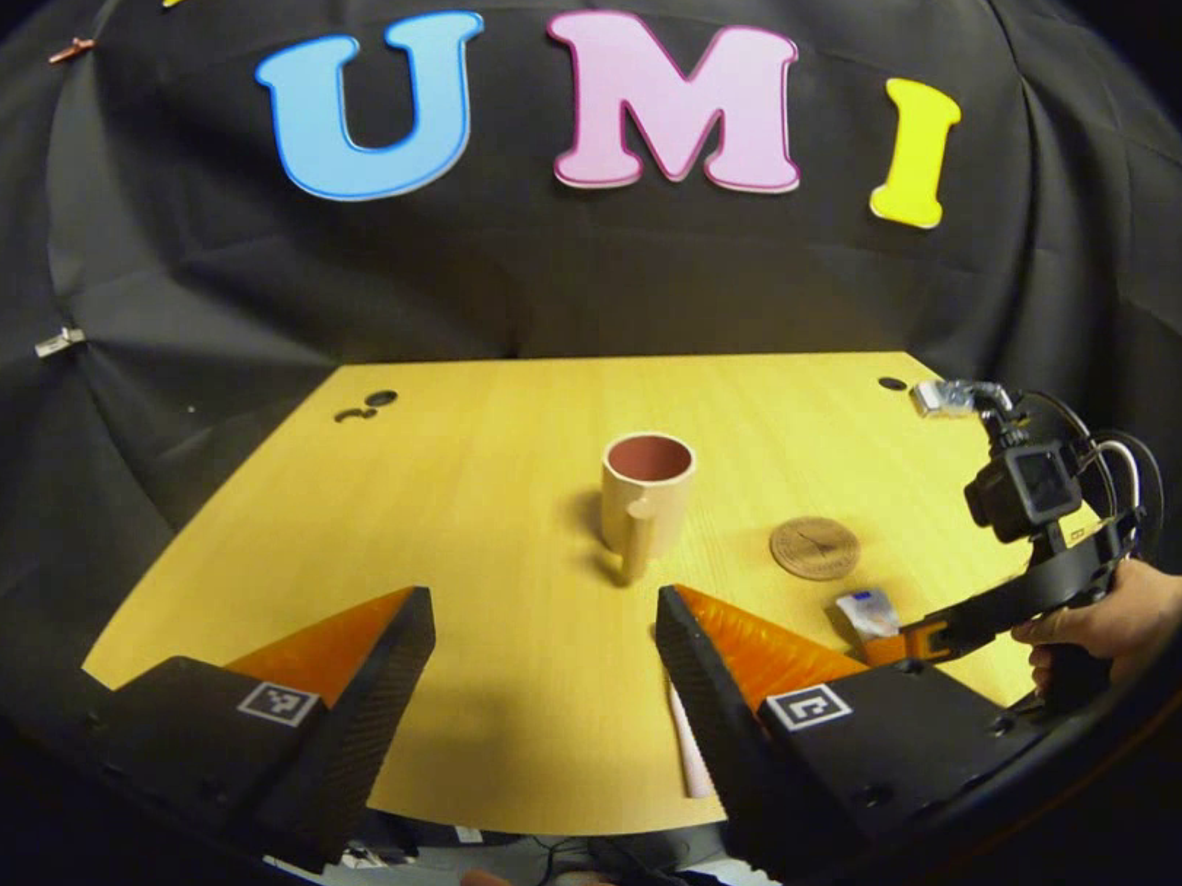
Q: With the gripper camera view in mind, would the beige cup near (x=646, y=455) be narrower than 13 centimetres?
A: yes
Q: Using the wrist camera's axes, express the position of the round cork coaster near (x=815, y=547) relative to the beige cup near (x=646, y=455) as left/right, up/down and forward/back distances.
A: right 16.3 centimetres, then down 10.1 centimetres, then back 4.8 centimetres
